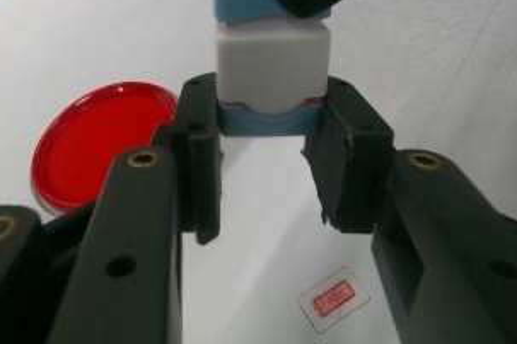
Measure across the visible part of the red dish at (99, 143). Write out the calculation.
Physical size ≈ 7.5 cm
Edge pixels: (37, 196), (147, 84)
Size in the image = sqrt((147 - 37)^2 + (196 - 84)^2) = 157 px
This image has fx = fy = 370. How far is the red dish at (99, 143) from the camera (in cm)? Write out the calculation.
Depth = focal length * physical size / size in the image = 370 * 7.5 / 157 = 17.7 cm
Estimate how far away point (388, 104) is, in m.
0.174
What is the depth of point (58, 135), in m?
0.188
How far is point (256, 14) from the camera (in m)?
0.075
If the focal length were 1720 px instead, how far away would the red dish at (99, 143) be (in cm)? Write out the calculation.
Depth = focal length * physical size / size in the image = 1720 * 7.5 / 157 = 82.2 cm
